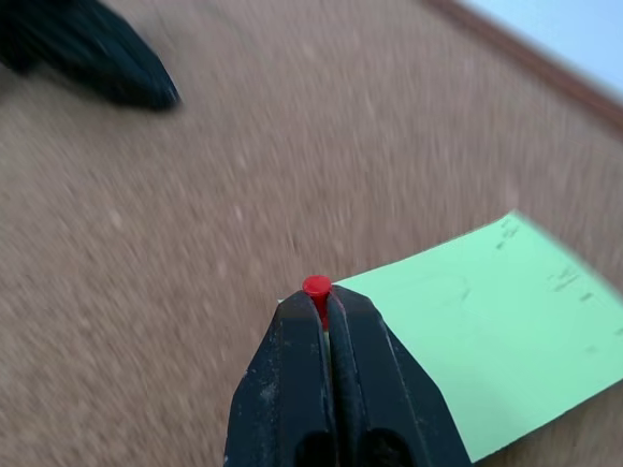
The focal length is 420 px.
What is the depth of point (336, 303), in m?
0.088
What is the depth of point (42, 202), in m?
0.146
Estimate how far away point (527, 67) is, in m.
0.196
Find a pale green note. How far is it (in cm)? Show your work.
Pixel: (510, 322)
Edges: (445, 243), (569, 408)
Apparent span = sqrt((569 - 445)**2 + (408 - 243)**2) = 206 px
Physical span ~ 5.5 cm
Depth = focal length * physical span / apparent span = 420 * 5.5 / 206 = 11.2 cm
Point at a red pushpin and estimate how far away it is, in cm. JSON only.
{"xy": [317, 287], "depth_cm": 9.6}
